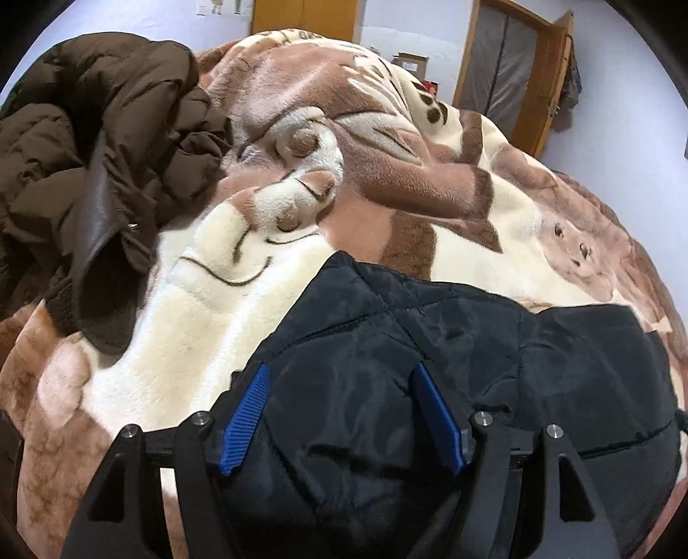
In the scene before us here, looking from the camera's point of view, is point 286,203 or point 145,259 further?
point 286,203

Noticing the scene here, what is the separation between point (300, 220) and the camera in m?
0.304

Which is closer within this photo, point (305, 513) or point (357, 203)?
point (305, 513)

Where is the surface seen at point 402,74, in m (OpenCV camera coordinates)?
(0.126, -0.444, 0.382)

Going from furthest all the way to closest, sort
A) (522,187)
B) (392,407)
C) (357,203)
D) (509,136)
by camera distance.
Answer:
(509,136)
(522,187)
(357,203)
(392,407)

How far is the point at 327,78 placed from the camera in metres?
0.286

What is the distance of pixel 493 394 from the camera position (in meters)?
0.106

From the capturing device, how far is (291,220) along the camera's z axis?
296 mm

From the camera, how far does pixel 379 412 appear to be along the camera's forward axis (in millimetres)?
99

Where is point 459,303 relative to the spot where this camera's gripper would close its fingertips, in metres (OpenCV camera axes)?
(0.069, -0.030, 0.012)

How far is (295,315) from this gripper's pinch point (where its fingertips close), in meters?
0.033

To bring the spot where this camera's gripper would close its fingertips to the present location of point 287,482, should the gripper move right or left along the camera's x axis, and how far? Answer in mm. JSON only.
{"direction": "left", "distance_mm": 19}

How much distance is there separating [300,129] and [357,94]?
0.104 meters

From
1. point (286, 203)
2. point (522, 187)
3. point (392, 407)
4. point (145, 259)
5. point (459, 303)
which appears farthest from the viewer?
point (522, 187)

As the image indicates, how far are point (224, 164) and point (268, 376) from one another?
38.1 cm

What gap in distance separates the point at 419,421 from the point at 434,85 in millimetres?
2594

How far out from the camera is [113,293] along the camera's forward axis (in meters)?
0.170

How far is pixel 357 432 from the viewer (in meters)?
0.093

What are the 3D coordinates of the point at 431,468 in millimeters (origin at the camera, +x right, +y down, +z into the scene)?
(36, 68, 83)

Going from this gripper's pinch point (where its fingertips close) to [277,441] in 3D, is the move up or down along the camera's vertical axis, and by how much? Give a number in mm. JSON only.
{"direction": "down", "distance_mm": 22}

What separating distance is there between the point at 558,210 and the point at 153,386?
0.812m

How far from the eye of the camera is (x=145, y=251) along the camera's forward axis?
0.211 metres

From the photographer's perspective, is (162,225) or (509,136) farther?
(509,136)

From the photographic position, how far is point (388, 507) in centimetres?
7.6

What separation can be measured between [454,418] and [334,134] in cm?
35.9

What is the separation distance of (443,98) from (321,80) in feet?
7.761

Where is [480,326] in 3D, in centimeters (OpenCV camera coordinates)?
(7.8, 1.7, 13.2)
